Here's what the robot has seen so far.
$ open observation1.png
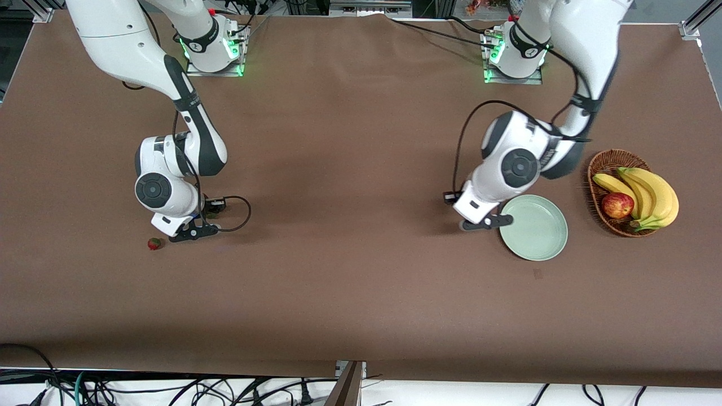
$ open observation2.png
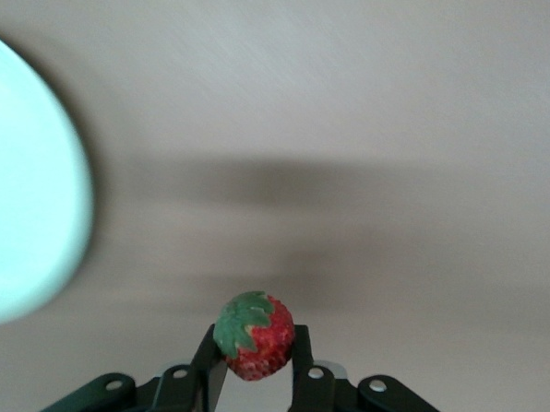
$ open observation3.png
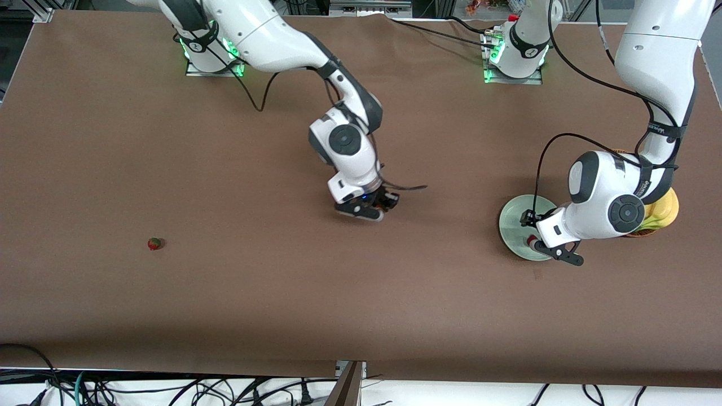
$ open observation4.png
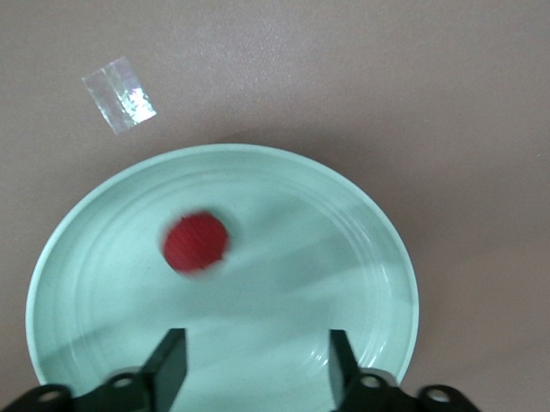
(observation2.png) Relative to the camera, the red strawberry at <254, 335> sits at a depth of 0.130 metres.
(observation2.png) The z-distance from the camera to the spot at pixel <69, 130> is 0.208 metres.
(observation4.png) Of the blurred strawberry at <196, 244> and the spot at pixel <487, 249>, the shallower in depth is the blurred strawberry at <196, 244>.
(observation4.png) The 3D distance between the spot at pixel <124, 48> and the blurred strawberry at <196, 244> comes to 0.098 metres.
